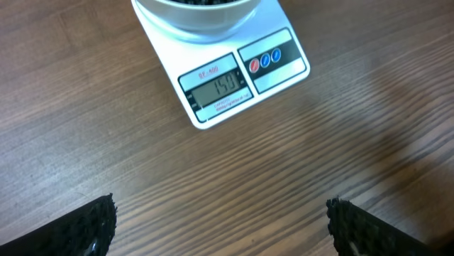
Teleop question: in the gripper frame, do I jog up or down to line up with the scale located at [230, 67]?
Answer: To aim directly at the scale located at [230, 67], the end effector must shift, in its own frame, up.
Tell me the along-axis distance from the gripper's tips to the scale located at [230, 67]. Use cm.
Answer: In the pointing direction, the distance still to close between the jaws and the scale located at [230, 67] is 18.6 cm.
